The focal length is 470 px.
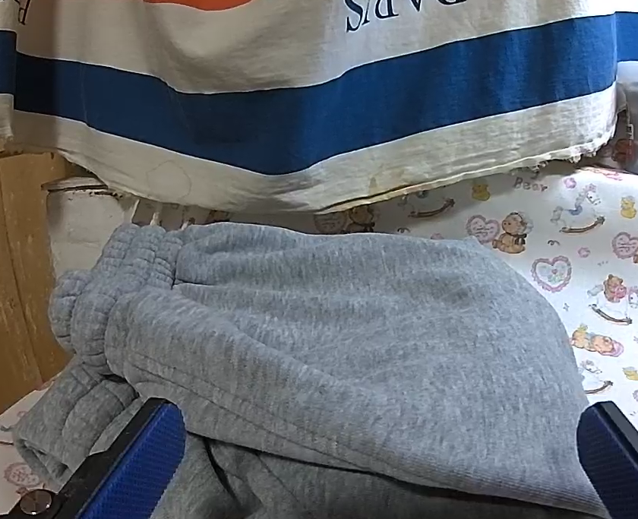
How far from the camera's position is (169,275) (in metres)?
0.255

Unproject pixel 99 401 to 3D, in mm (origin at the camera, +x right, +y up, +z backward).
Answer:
(-94, -59, -176)

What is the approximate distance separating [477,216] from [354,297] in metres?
0.181

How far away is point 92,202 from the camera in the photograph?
0.465 m

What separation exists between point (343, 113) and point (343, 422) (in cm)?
25.0

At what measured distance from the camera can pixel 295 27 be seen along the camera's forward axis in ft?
0.974

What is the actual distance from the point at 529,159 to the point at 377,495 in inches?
11.48

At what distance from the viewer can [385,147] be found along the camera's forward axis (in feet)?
1.102

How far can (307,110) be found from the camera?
1.073 feet

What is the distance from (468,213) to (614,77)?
18.9 centimetres

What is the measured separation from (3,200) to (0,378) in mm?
458

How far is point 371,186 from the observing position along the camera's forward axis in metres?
0.352

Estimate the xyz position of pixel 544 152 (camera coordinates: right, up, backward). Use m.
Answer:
(0.175, 0.086, -0.329)

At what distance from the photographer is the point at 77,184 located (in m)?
0.469

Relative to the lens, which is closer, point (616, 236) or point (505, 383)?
point (505, 383)

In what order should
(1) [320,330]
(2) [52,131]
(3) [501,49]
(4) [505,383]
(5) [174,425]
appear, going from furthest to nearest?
(2) [52,131] > (3) [501,49] > (1) [320,330] > (4) [505,383] > (5) [174,425]

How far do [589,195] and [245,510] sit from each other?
345mm

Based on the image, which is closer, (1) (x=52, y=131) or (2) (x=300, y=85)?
(2) (x=300, y=85)

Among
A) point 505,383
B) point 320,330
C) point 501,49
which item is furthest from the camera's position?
point 501,49

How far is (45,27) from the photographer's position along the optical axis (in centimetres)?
42.0

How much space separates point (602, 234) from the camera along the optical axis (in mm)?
338

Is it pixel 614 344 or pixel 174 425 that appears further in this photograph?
pixel 614 344

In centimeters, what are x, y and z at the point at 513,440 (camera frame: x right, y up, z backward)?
(5.9, -5.7, -12.9)
